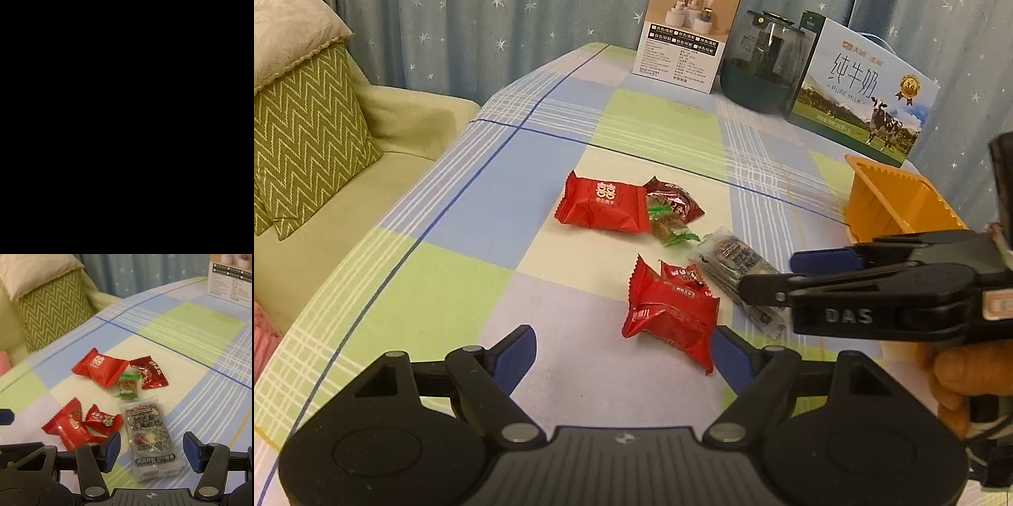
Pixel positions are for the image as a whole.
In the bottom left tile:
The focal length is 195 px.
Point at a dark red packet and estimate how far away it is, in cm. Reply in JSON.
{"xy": [150, 374], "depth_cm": 24.3}
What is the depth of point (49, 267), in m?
0.720
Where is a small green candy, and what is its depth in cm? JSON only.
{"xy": [128, 386], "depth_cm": 22.8}
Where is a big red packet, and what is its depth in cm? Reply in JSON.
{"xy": [97, 369], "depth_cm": 23.9}
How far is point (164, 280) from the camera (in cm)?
77.5
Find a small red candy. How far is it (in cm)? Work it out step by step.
Position in the image: (102, 420)
Opposite edges: (87, 414), (120, 427)
Size in pixels = √((120 - 87)² + (427 - 414)²) = 35 px
Actual size ≈ 3.8 cm
Distance = focal length × actual size / size in pixels = 195 × 3.8 / 35 = 21.2 cm
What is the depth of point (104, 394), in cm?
23.9
